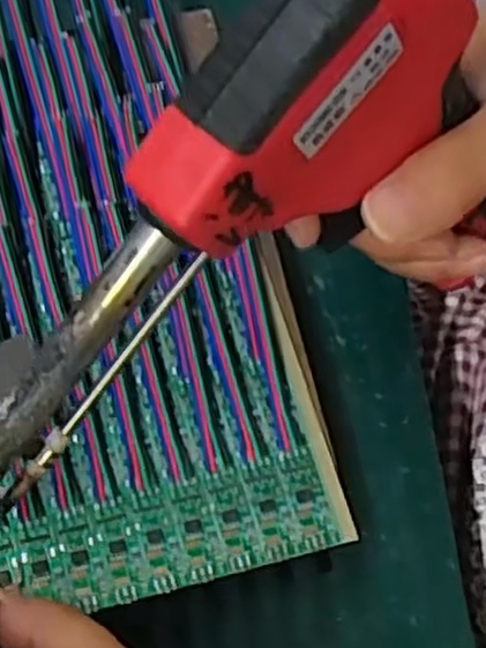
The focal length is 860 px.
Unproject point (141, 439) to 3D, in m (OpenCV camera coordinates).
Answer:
(-0.032, 0.037, 0.271)

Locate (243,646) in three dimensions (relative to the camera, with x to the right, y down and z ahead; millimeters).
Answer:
(0, 107, 276)

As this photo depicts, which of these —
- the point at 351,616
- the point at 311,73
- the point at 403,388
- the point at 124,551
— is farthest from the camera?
the point at 403,388

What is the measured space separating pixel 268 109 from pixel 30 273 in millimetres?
119

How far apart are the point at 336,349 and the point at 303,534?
0.085m

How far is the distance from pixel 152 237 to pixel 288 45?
0.052 meters

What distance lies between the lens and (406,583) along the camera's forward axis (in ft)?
0.953

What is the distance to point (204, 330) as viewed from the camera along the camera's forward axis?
286mm

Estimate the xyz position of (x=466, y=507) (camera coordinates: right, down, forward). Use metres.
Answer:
(0.097, 0.080, 0.376)

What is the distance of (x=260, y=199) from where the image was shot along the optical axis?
8.48 inches

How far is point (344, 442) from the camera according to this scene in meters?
0.306

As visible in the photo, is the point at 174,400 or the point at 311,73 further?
the point at 174,400

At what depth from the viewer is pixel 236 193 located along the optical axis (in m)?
0.208

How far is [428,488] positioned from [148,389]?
107mm

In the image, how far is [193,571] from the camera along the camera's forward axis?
0.835ft

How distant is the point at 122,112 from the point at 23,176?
40 mm

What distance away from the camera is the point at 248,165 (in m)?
0.204

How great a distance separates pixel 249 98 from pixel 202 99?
11mm

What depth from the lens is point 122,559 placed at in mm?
254

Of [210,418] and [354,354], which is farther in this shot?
[354,354]

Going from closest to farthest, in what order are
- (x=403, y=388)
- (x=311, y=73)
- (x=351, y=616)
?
(x=311, y=73), (x=351, y=616), (x=403, y=388)

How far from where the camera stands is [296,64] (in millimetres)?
200

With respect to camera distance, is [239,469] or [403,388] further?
[403,388]
